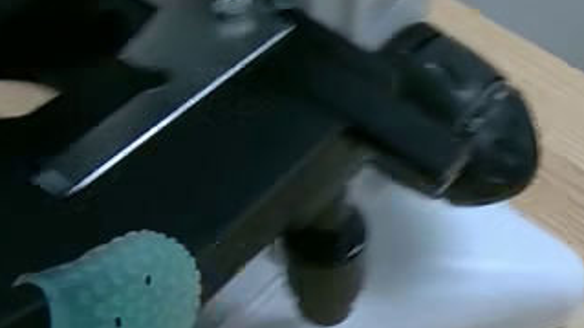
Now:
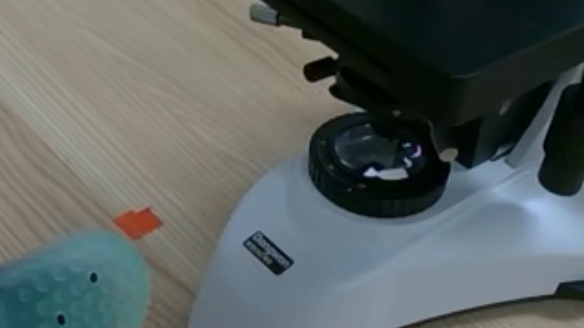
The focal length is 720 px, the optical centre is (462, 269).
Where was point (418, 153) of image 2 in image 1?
hidden
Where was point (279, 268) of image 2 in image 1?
out of view
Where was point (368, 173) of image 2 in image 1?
out of view
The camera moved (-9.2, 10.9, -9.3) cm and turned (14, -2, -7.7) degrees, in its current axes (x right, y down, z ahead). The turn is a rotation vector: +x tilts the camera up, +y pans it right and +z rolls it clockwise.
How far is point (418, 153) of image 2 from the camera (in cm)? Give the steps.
Match in image 1: hidden, so can't triangulate
Depth ≈ 33.1 cm
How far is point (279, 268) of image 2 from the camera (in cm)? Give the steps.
Match in image 1: out of view, so can't triangulate
Depth ≈ 30.9 cm
